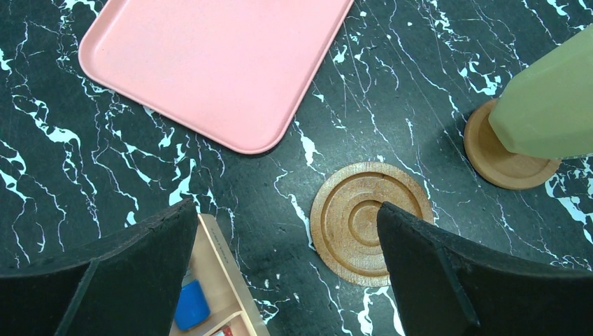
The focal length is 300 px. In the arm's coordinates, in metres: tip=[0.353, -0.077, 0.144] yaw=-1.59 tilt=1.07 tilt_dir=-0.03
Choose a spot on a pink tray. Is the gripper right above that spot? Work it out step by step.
Pink tray: pixel (212, 59)
Where the gripper would land: (287, 217)
Gap right in the image ≈ -0.074 m
Gap up in the image ≈ 0.155 m
Image right, in the arm's axes = (cos(yaw), sin(yaw)) = (cos(-1.59), sin(-1.59)) = (-0.019, -1.000)
Image up, in the arm's axes = (-sin(yaw), cos(yaw)) = (1.000, -0.019)
Move = gap right * image right + gap up * image up = -0.074 * (-0.019, -1.000) + 0.155 * (1.000, -0.019) = (0.156, 0.071) m
Goal = tip + move = (0.353, -0.077) + (0.156, 0.071) = (0.509, -0.006) m
Length of the move = sqrt(0.156^2 + 0.071^2) = 0.171 m
Lined up (within 0.02 m)? 0.171 >= 0.02, so no
